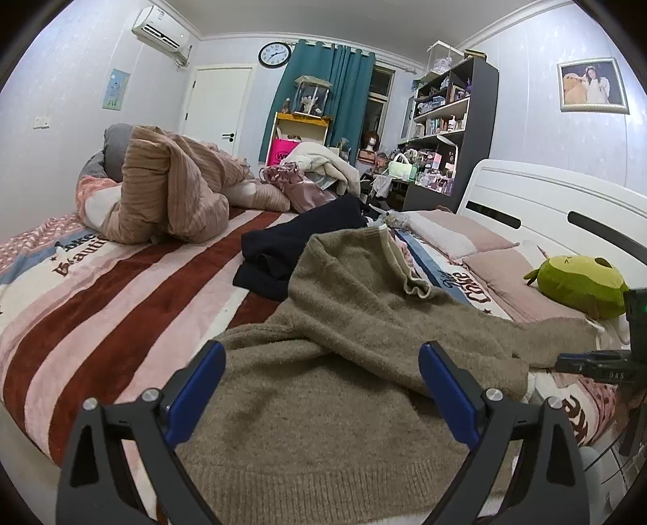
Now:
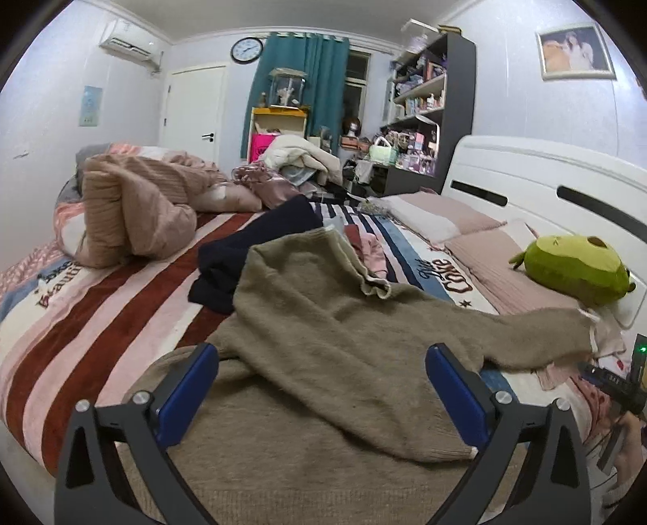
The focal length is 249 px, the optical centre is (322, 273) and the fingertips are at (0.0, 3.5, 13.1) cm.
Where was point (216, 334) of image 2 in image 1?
[282, 314]
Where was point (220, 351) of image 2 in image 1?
[287, 331]
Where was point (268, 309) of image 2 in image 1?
[328, 296]
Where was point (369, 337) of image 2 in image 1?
[416, 329]
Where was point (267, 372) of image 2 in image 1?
[338, 352]
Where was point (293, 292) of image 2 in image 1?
[354, 281]
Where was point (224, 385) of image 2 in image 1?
[294, 364]
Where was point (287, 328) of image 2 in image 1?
[349, 314]
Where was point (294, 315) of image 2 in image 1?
[353, 303]
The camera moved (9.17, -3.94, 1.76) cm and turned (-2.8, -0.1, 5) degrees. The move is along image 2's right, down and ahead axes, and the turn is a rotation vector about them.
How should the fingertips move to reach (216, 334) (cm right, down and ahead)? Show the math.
In image 1: (282, 314)
Lens distortion: too large to triangulate
Depth ≈ 31.2 cm
Right of the camera ≈ -14.5 cm
Down from the camera ≈ 8.3 cm
From the fingertips = (right, down, depth) - fingertips = (-14.5, 8.3, 31.2) - (0.0, 3.5, 13.1) = (-14.5, 4.8, 18.1) cm
Between the fingers? no
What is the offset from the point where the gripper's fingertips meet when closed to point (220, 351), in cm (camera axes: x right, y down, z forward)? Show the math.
In image 1: (287, 331)
Lens distortion: too large to triangulate
Depth ≈ 28.2 cm
Right of the camera ≈ -12.7 cm
Down from the camera ≈ 9.8 cm
From the fingertips = (right, down, depth) - fingertips = (-12.7, 9.8, 28.2) - (0.0, 3.5, 13.1) = (-12.7, 6.3, 15.1) cm
Between the fingers? no
